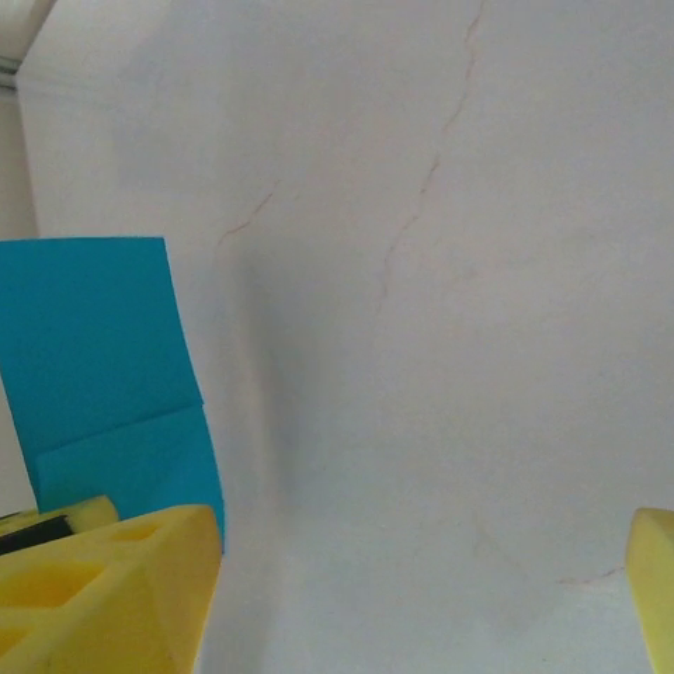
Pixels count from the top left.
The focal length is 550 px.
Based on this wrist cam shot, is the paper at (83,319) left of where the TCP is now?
yes

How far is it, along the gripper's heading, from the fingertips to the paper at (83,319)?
17.6 centimeters

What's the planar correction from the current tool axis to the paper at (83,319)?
16.8 centimeters to the left / 4.2 centimeters down

